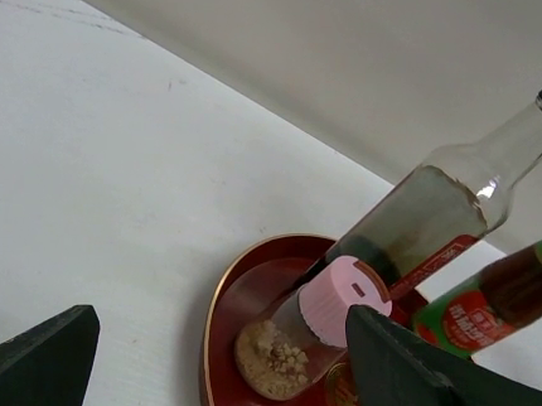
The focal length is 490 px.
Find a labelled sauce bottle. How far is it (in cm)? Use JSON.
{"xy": [502, 295], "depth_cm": 32.5}
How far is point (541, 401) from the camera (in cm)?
7.6
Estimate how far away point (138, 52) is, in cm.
52.7
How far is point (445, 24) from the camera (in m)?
0.535
